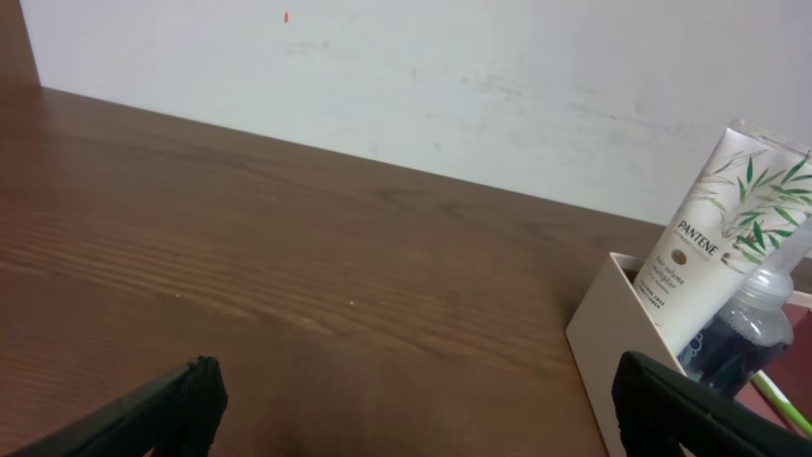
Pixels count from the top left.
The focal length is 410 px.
[INFO] distance, fingertips to the pale tube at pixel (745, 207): 246 millimeters.
